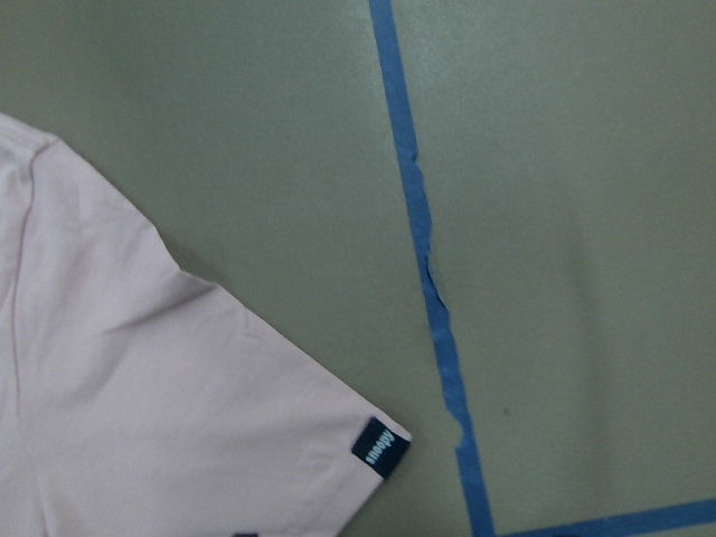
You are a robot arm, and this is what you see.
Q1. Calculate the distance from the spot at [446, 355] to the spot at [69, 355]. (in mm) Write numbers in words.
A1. One hundred seventy-five millimetres

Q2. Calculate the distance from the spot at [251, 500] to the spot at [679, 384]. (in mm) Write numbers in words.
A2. One hundred ninety-seven millimetres

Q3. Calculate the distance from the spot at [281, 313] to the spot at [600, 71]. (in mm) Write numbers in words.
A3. One hundred eighty-two millimetres

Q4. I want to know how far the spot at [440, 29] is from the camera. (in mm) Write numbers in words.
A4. Two hundred forty millimetres

